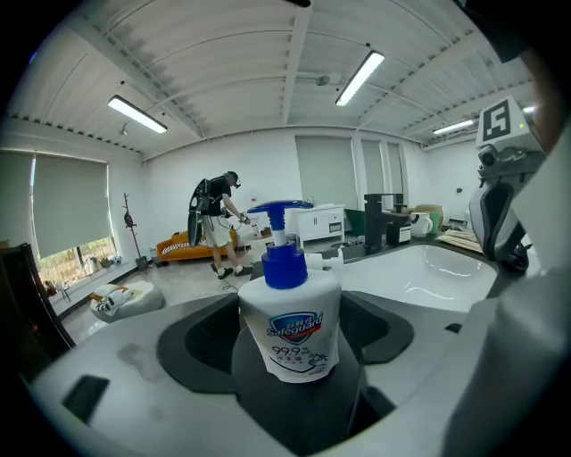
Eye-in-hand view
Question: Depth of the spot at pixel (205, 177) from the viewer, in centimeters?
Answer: 269.5 cm

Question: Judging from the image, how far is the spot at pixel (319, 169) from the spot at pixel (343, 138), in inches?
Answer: 45.3 in

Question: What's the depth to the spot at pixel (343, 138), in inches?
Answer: 118.4 in

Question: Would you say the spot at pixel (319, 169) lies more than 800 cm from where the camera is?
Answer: No

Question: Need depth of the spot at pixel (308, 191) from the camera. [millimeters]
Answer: 3090 mm

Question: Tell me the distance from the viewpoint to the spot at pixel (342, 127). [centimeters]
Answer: 276.6 cm

